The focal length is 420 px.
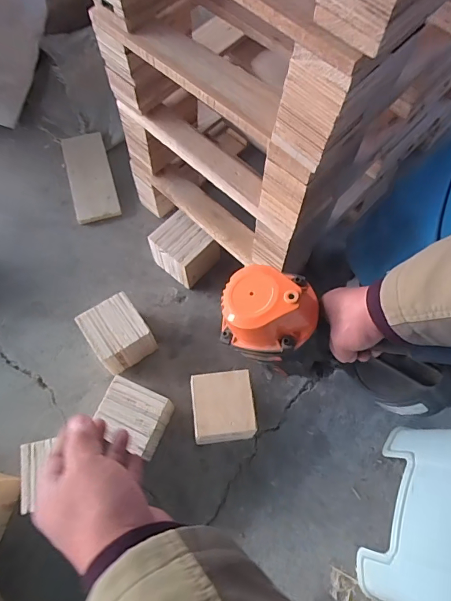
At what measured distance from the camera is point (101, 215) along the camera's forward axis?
33.88 inches

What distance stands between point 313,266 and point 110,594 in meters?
0.63

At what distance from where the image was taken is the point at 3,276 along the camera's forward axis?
821 mm

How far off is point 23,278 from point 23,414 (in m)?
0.26

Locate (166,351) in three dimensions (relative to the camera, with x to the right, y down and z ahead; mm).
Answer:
(-108, 92, 754)

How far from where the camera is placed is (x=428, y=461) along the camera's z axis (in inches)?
21.53

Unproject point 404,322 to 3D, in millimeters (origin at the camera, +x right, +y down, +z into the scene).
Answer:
(172, 21, 400)

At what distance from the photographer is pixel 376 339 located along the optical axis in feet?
1.48

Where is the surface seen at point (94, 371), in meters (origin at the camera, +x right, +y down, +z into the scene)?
(-0.236, 0.127, 0.747)

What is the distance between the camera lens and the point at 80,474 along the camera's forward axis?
0.28 metres

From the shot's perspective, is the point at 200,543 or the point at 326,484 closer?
the point at 200,543

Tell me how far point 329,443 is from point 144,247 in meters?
0.51

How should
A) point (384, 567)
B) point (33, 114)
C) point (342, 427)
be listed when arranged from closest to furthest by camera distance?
point (384, 567), point (342, 427), point (33, 114)

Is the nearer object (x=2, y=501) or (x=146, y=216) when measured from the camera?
(x=2, y=501)

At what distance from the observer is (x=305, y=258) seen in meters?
0.76

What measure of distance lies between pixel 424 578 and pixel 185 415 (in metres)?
0.39

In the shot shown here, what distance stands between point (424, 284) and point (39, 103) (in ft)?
3.13

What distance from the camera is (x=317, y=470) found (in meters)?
0.67

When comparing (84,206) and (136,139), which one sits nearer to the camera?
(136,139)

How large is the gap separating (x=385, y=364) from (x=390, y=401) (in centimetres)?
4.8

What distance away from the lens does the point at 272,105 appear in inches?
18.08

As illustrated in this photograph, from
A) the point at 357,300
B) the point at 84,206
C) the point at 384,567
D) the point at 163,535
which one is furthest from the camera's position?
the point at 84,206

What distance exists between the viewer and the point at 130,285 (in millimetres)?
805
